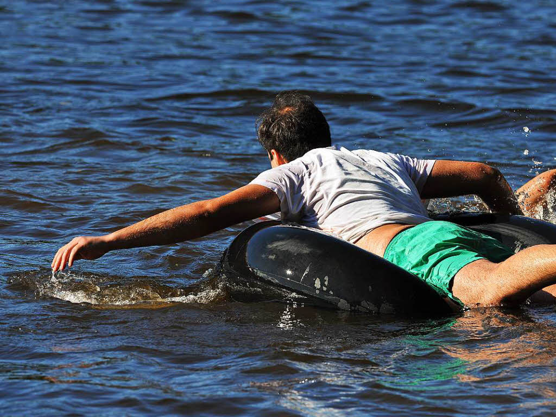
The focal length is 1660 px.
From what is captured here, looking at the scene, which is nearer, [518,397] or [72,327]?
[518,397]

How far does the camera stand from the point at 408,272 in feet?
31.8

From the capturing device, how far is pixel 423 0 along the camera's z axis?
42.4 meters

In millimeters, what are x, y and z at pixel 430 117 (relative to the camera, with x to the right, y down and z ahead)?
(2186, -1305, 23844)

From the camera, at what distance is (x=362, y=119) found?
23578 mm

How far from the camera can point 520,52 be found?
31906 mm

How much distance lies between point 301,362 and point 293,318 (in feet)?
4.81

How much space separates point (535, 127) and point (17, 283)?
12.3 metres

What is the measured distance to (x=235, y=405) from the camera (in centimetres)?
753

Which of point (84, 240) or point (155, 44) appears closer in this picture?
point (84, 240)

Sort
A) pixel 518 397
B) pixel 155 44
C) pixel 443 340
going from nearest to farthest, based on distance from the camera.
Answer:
pixel 518 397
pixel 443 340
pixel 155 44

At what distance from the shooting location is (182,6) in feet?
130

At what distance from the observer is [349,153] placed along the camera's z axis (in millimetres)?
11203

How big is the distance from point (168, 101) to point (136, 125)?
268 centimetres

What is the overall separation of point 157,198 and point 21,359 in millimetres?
7972

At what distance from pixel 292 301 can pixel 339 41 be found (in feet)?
78.4

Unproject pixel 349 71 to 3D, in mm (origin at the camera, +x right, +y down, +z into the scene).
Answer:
(1257, -2395, 29016)

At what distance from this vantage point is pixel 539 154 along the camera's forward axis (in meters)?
20.2

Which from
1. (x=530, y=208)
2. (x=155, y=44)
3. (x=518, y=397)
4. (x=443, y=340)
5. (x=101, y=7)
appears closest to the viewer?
(x=518, y=397)

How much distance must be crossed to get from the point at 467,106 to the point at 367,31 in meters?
11.7

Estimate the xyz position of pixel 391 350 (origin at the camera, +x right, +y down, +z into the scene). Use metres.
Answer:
(0.60, 0.75, 8.77)

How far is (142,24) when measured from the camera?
3622 cm

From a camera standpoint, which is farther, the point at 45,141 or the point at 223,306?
the point at 45,141
